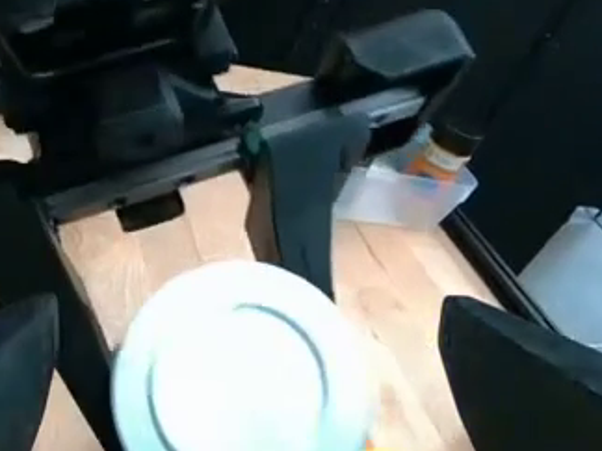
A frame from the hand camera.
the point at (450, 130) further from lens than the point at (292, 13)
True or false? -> false
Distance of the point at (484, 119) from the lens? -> The camera is 162.8 cm from the point at (484, 119).
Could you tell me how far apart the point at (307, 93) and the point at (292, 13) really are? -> Approximately 123.1 cm.
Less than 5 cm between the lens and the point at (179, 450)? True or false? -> false
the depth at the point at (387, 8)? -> 133.0 cm from the camera.
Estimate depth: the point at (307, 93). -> It's about 17.5 cm away.
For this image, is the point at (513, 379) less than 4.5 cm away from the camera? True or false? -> false
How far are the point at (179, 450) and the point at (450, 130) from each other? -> About 54.9 cm apart.
